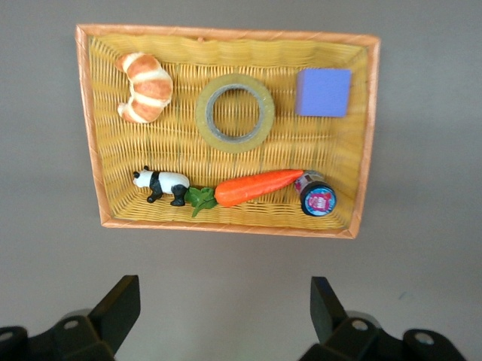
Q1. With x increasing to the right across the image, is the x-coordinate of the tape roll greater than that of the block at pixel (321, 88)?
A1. No

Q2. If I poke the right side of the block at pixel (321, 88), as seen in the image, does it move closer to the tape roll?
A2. Yes

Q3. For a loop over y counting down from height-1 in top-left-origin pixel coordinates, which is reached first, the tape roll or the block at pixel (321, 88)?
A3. The tape roll

